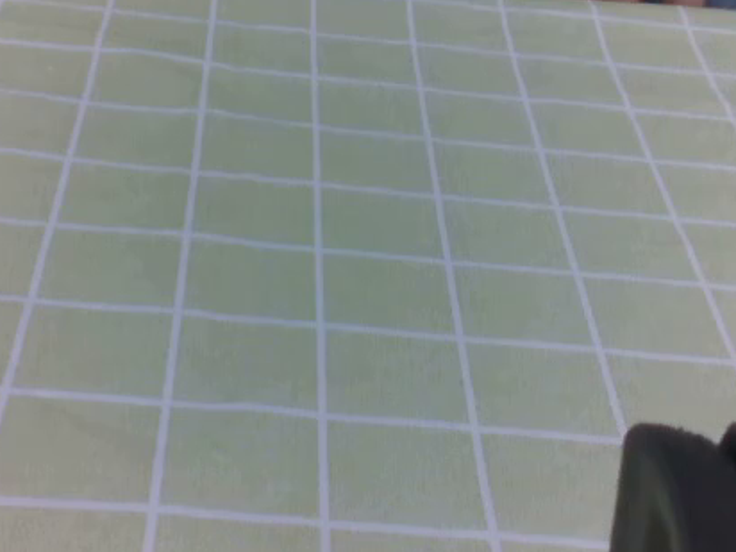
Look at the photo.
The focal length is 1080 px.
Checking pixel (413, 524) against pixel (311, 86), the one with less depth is pixel (413, 524).
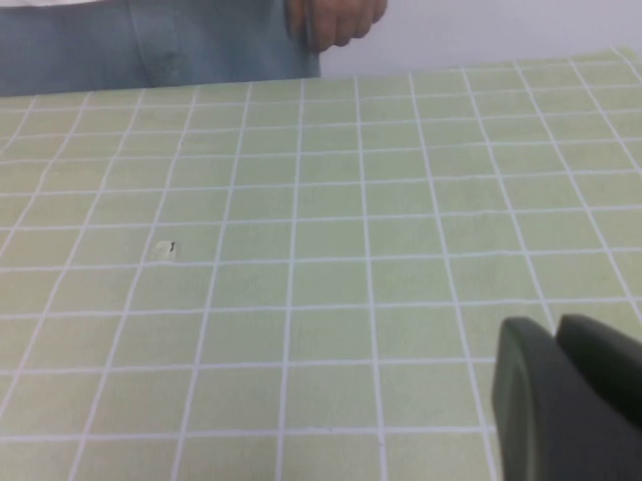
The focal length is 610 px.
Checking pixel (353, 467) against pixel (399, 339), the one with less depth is pixel (353, 467).
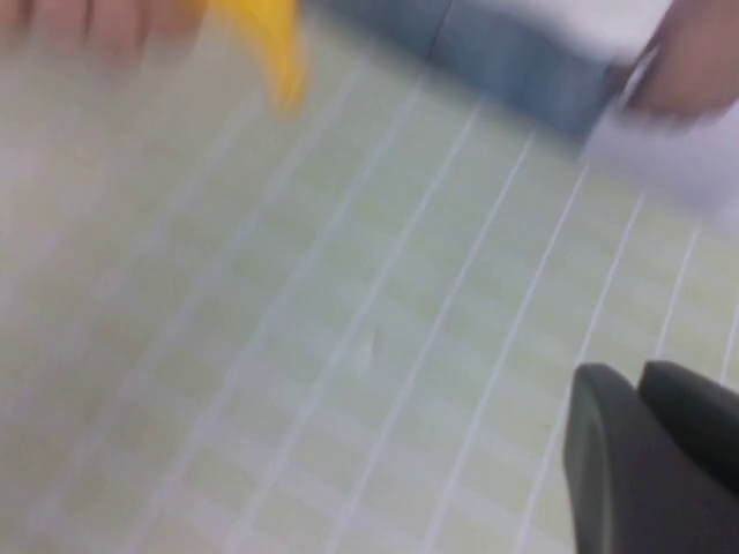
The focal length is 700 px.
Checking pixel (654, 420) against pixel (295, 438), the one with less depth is pixel (654, 420).
